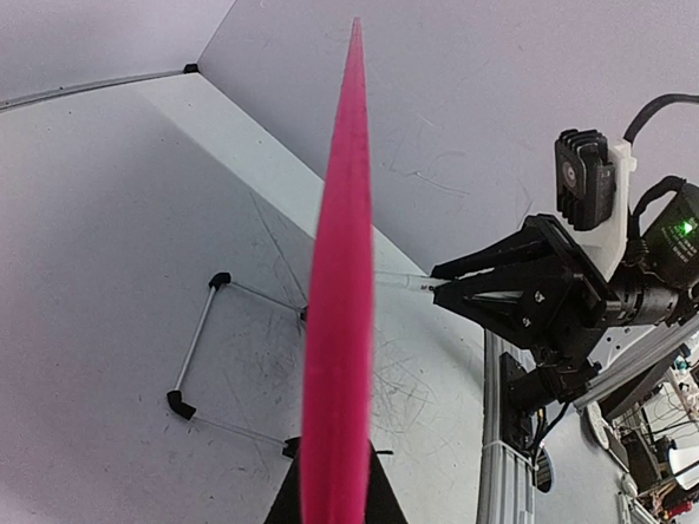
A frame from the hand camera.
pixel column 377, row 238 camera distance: 67.6 centimetres
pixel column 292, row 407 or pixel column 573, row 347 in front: pixel column 573, row 347
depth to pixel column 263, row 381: 34.4 centimetres
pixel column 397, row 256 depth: 67.5 centimetres
